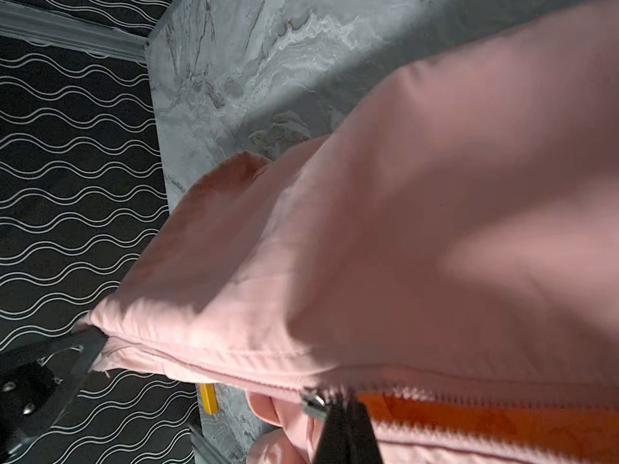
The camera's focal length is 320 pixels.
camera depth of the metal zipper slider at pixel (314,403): 3.9 in.
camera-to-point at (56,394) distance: 10.8 in.
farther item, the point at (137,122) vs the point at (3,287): The point at (137,122).
